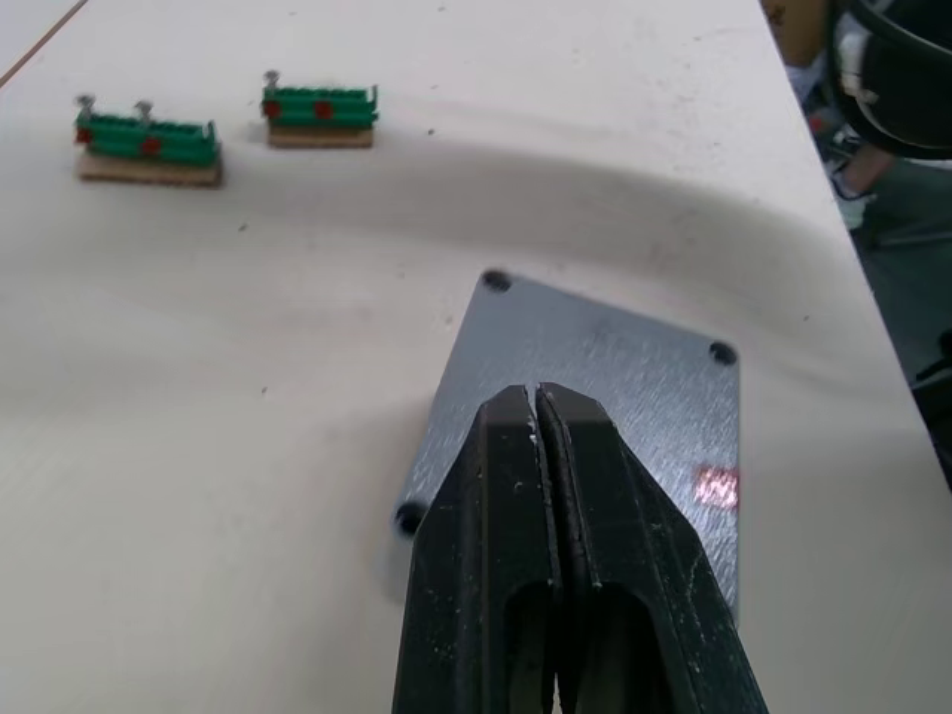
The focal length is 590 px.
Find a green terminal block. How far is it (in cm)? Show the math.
Location: (305, 115)
Opposite edges: (260, 105), (373, 123)
Span in the image = sqrt((373 - 260)**2 + (123 - 105)**2) = 114 px
Physical span ~ 4.6 cm
Depth = focal length * physical span / span in the image = 590 * 4.6 / 114 = 23.8 cm
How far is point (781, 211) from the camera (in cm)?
28.3
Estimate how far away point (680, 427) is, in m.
0.139
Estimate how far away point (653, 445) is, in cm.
13.5
